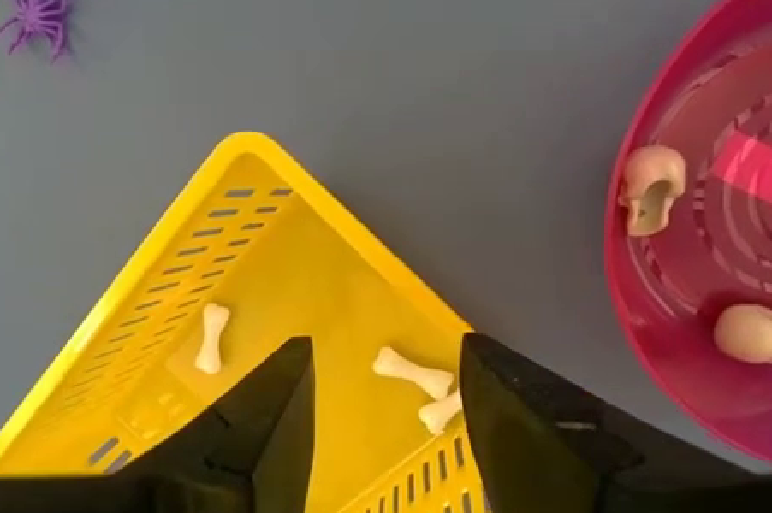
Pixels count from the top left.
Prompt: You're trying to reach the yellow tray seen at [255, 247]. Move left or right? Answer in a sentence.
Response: To reach the yellow tray seen at [255, 247], the hand has to go left.

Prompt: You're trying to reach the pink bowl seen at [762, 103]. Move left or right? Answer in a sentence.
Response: To reach the pink bowl seen at [762, 103], the hand has to go right.

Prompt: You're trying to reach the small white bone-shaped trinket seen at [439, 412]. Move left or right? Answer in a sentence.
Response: To reach the small white bone-shaped trinket seen at [439, 412], the hand has to go right.

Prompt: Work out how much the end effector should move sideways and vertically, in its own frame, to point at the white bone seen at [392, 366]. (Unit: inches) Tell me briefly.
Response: Go 0.3 in right and 1.4 in down.

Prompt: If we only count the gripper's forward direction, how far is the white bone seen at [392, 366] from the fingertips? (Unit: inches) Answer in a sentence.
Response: The approach depth from the fingertips to the white bone seen at [392, 366] is about 2.4 in.

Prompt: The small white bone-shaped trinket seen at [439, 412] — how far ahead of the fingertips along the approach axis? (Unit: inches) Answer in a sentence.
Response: The approach depth from the fingertips to the small white bone-shaped trinket seen at [439, 412] is about 2.2 in.

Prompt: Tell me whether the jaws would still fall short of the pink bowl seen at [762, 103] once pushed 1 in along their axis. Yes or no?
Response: yes

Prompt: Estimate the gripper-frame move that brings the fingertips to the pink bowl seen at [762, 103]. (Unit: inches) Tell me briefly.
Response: Go 3.8 in right, 1.8 in up and 2.0 in forward.

